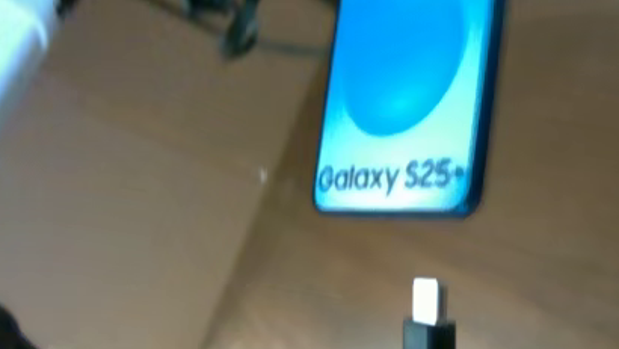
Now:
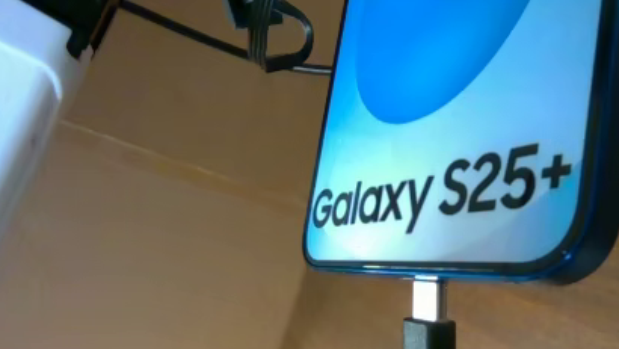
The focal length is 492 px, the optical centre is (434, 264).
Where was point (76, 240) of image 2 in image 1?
[20, 178]
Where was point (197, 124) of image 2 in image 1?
[153, 79]
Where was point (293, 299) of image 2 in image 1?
[236, 257]
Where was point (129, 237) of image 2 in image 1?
[76, 181]
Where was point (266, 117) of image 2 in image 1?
[223, 79]
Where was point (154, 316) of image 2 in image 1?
[96, 260]
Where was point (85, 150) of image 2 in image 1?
[36, 90]
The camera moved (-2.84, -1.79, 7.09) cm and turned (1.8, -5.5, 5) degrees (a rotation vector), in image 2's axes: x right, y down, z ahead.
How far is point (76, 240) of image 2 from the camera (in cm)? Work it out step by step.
Match in image 1: (20, 178)
Lens distortion: small
Without the rotation = (20, 178) rotated by (-1.8, 5.5, -5) degrees = (91, 231)
Shift in x = 91 - 76 = 15 px
Pixels from centre = 91 - 434 = -343 px
Depth = (focal length · move right - pixels from centre · move ahead) / shift = (492 · (-2.84) - (-343) · 7.09) / 15 = (-1397.28 - (-2431.87)) / 15 = 1034.59 / 15 = 69.0 cm
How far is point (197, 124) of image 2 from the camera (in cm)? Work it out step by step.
Match in image 1: (153, 79)
Lens distortion: small
Without the rotation = (153, 79) rotated by (-1.8, 5.5, -5) degrees = (202, 127)
Shift in x = 202 - 197 = 5 px, too small to triangulate
Depth by eye ≈ 71.4 cm
